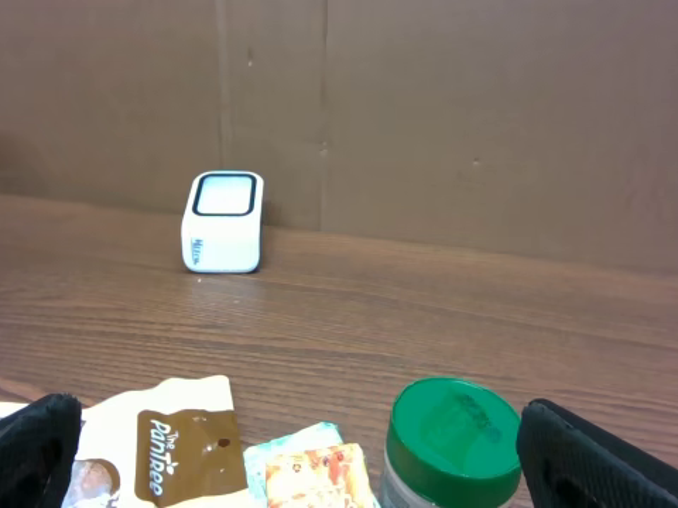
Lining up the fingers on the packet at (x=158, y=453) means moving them 9 centimetres to the left and 16 centimetres down.
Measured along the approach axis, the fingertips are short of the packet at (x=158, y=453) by 13 centimetres.
